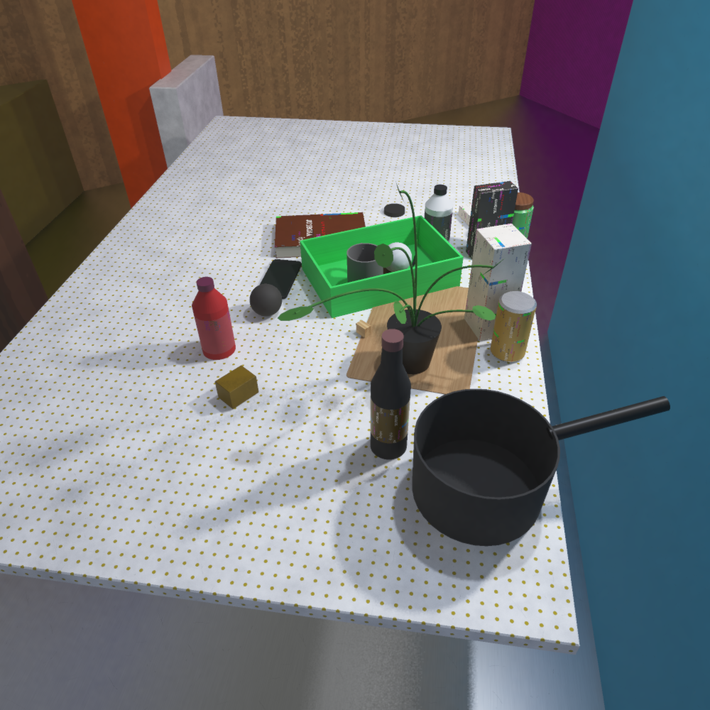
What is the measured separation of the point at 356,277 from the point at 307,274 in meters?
0.15

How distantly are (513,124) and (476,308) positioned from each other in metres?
3.86

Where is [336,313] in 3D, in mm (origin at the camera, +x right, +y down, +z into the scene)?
(-39, -86, 1220)

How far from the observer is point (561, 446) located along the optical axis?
2.07 m

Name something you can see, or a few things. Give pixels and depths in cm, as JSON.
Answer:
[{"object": "box", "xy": [490, 208], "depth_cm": 130.3}, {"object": "phone", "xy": [282, 275], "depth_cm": 133.2}]

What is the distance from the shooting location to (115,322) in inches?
48.10

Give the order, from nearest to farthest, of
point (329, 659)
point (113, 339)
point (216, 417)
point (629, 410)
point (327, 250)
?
1. point (629, 410)
2. point (216, 417)
3. point (113, 339)
4. point (327, 250)
5. point (329, 659)

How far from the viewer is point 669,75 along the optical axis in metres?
1.39

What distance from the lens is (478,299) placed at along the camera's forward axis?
1.12m

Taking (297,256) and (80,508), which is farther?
(297,256)

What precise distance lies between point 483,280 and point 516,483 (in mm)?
382

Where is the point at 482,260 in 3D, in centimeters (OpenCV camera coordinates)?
(23.2, -17.1, 107.9)

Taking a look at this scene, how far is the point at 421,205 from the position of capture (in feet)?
5.22

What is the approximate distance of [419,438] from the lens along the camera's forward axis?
0.89 metres

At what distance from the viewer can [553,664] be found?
5.017 feet

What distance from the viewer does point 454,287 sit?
4.262 feet

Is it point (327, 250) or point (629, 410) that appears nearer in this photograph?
point (629, 410)

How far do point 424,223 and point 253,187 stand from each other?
0.57 metres
